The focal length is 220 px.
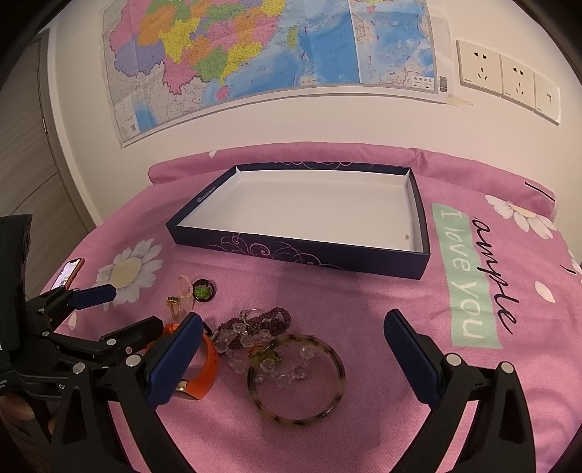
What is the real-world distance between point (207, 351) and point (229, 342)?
0.79 inches

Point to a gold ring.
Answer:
(174,305)

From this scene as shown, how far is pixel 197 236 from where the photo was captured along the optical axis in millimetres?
241

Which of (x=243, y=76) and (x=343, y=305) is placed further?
(x=243, y=76)

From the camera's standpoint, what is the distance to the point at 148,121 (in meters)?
0.462

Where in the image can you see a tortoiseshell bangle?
[296,378]

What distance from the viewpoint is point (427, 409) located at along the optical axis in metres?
0.095

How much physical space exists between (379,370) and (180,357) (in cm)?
12.0

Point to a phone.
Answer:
[69,272]

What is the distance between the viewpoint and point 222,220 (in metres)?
0.291

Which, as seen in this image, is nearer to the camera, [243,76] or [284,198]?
[284,198]

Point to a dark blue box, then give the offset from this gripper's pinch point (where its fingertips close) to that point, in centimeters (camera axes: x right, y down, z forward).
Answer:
(302, 253), offset (0.8, -3.5, 7.2)

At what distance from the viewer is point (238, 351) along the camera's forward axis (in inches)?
5.95

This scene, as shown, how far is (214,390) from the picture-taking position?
5.08 inches

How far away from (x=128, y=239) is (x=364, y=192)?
0.385 metres

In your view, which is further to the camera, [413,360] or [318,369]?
[318,369]

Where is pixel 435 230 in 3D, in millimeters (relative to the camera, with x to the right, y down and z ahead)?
(163, -24, 216)

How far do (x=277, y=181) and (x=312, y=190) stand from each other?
0.073 meters

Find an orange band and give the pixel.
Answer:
[205, 367]

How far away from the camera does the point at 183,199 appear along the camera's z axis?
0.368 m

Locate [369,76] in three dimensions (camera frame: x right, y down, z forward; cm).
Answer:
(12.7, -28.8, 26.8)

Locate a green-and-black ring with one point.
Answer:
[204, 289]

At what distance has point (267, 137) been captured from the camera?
0.412 meters
